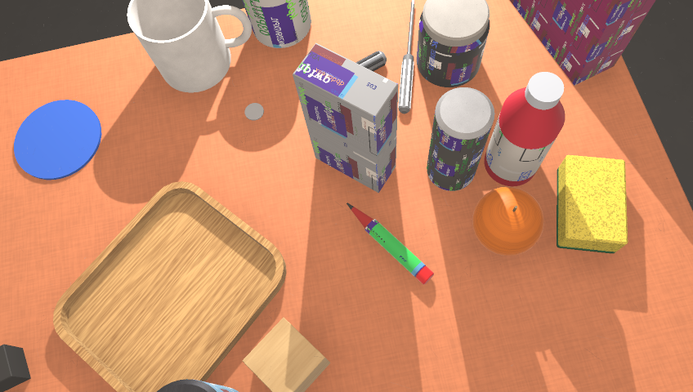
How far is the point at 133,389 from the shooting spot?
0.59 metres

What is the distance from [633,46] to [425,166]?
1275 millimetres

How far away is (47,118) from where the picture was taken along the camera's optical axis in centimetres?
70.8

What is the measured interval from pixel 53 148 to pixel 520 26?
1.882 ft

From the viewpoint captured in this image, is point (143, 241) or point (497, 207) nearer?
point (497, 207)

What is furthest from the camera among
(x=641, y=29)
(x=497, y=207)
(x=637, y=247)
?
(x=641, y=29)

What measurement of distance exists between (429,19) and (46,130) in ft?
1.52

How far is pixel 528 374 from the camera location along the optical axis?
1.881ft

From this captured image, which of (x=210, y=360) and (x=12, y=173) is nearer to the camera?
(x=210, y=360)

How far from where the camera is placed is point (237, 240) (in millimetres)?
638

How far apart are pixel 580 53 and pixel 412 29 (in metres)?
0.19

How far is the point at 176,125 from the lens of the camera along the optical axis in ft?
2.29

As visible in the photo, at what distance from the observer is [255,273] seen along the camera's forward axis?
624 mm

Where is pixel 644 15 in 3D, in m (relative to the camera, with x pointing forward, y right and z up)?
(0.600, 0.302, 0.182)

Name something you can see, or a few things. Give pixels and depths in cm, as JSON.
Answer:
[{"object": "jar", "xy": [452, 40], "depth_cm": 60.6}, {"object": "coaster", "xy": [57, 140], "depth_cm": 69.7}, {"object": "box", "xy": [349, 115], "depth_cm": 51.5}, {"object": "can", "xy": [458, 137], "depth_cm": 52.4}]

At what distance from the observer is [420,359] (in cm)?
58.5

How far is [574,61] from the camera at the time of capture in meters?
0.66

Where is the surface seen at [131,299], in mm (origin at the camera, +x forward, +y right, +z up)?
(623, -226, -109)
